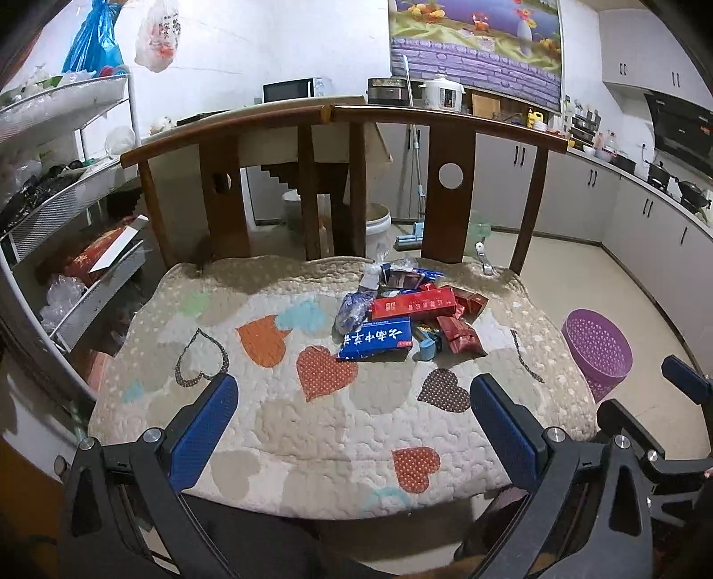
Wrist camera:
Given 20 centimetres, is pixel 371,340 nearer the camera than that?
No.
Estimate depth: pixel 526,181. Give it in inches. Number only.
59.4
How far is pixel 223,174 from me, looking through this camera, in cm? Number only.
46.3
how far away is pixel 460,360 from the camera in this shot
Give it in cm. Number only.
39.2
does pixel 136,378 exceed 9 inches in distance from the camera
Yes.
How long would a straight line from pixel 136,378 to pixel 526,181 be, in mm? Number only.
2165
